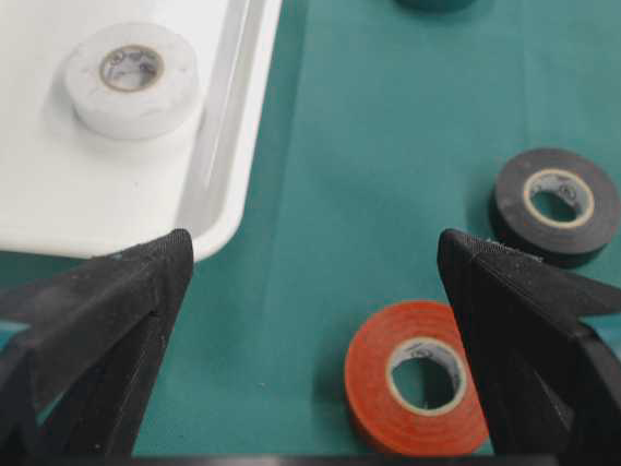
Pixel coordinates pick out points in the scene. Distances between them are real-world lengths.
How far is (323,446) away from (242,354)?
5.8 centimetres

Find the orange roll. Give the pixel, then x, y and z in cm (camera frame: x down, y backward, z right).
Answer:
(419, 377), at (6.9, -33.2, 5.2)

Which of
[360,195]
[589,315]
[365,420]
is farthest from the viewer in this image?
[360,195]

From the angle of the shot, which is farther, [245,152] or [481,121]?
[481,121]

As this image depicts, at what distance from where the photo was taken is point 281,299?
0.353m

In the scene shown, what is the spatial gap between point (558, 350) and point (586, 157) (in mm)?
334

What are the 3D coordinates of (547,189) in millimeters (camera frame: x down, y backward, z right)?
(-24, -384, 131)

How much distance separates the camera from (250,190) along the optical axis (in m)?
0.386

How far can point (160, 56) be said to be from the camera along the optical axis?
40.6 cm

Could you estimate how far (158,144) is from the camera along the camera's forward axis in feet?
1.303

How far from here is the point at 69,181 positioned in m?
0.383

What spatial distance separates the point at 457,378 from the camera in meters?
0.321

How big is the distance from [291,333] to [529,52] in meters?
0.246

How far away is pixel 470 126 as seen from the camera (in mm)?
414

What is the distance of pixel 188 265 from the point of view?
6.50 inches

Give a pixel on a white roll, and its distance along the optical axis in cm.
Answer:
(132, 79), 41.7 cm

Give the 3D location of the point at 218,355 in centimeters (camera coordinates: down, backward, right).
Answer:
(5.9, -33.7, -4.4)

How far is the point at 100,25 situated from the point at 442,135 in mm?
230

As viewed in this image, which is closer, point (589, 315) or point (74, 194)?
point (589, 315)
